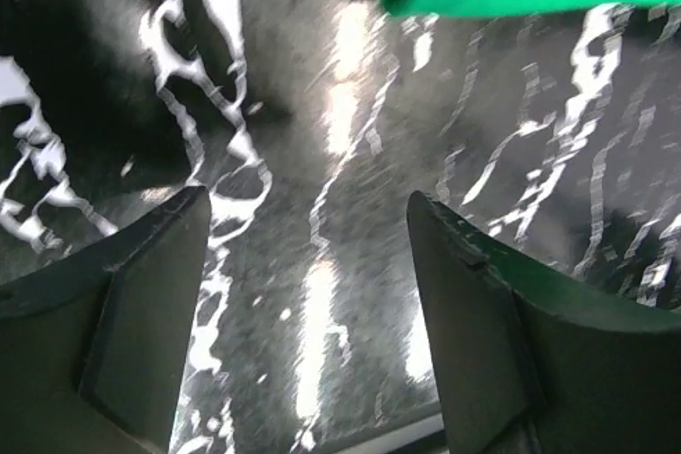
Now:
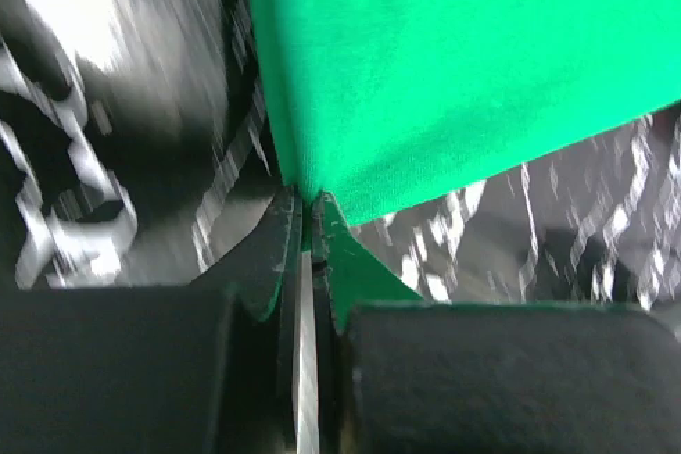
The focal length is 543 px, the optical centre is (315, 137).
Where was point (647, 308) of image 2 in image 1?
out of view
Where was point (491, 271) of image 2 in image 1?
[554, 252]
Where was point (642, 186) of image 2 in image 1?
out of view
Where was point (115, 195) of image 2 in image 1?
[254, 166]
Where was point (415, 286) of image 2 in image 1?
hidden
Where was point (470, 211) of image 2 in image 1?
[545, 198]
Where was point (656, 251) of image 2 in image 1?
out of view
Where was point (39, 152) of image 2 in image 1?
[202, 128]
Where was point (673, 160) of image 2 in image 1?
out of view
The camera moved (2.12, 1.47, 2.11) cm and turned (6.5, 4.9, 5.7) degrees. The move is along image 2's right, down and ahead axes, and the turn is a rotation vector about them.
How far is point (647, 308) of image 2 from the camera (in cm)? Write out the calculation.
In image 1: out of view, so can't triangulate
Estimated depth ≈ 36.0 cm
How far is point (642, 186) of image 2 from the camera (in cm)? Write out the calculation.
In image 1: out of view, so can't triangulate
Estimated depth ≈ 31.1 cm
